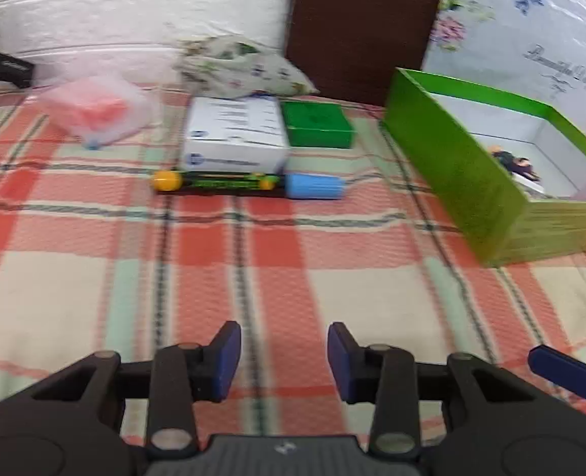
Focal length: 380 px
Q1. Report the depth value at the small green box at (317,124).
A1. ~32.5 cm.

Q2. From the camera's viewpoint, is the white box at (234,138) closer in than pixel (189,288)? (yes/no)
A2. No.

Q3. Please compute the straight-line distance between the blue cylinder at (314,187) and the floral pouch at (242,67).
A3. ~11.7 cm.

